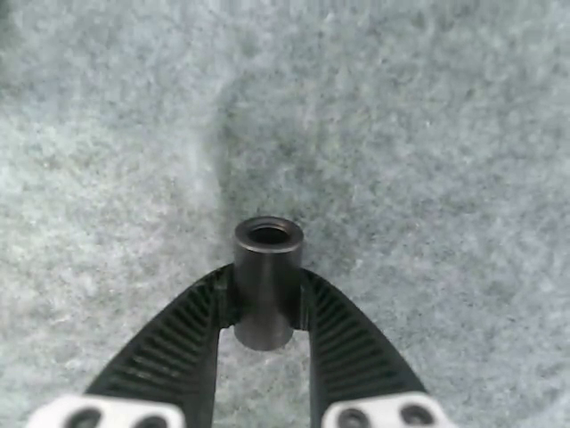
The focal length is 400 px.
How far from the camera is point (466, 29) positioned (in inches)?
4.41

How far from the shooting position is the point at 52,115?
120 millimetres

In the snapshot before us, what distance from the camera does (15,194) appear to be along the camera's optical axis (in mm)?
127

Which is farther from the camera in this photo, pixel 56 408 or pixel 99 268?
pixel 99 268

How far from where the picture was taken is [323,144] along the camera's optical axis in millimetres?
120

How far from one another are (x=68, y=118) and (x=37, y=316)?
6.9 centimetres

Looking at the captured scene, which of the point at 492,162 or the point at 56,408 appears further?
the point at 492,162

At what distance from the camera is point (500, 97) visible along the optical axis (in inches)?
4.59

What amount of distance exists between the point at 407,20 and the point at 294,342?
10.5cm

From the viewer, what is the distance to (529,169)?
12.2cm

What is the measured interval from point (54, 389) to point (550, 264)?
0.17 m

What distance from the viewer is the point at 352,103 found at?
4.62 inches

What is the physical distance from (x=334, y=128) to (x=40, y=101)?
8.7cm

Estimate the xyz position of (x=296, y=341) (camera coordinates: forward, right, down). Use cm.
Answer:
(13.7, 0.5, 4.4)

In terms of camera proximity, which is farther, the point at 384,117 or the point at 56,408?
the point at 384,117

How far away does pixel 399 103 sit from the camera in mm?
117

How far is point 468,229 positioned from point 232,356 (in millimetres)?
88

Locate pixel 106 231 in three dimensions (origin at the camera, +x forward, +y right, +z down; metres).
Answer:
(0.129, -0.056, 0.007)

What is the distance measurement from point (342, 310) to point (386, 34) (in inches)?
3.02

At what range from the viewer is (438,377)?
140mm

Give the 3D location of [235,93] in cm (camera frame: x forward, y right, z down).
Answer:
(11.7, -1.3, -3.4)
